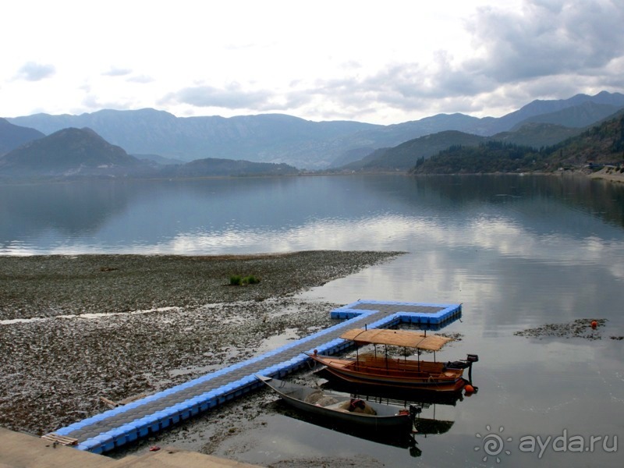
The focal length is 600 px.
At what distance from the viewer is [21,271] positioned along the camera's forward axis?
6066cm

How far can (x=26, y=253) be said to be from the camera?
78312 millimetres

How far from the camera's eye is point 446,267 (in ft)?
188

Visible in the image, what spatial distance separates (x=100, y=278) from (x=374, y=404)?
1511 inches

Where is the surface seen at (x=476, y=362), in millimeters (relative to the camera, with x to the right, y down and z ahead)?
(8217, 6391, 29859)

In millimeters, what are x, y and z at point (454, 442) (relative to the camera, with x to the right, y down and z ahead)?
(5254, 7701, 22125)

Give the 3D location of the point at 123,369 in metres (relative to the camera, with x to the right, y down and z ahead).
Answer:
(-9.28, 6.67, 29.55)

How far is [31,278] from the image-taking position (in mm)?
55875

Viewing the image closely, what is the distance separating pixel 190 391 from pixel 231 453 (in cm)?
529

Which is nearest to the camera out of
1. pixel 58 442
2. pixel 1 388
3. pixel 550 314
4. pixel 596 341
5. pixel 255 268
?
pixel 58 442

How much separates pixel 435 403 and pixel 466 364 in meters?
2.60

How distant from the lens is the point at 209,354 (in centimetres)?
3195

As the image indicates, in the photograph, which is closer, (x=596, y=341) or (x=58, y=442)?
(x=58, y=442)

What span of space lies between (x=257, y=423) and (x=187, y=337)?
39.9 feet

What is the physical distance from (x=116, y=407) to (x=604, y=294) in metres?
35.1

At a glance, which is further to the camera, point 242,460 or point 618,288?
point 618,288

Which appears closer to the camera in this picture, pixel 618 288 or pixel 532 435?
pixel 532 435

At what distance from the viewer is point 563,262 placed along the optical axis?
57219mm

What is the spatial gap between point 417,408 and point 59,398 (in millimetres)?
15333

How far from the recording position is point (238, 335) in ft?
115

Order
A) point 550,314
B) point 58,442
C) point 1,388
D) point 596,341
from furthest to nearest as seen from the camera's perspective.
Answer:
point 550,314 > point 596,341 > point 1,388 > point 58,442

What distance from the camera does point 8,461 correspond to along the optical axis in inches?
734

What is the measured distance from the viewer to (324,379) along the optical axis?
95.2 ft
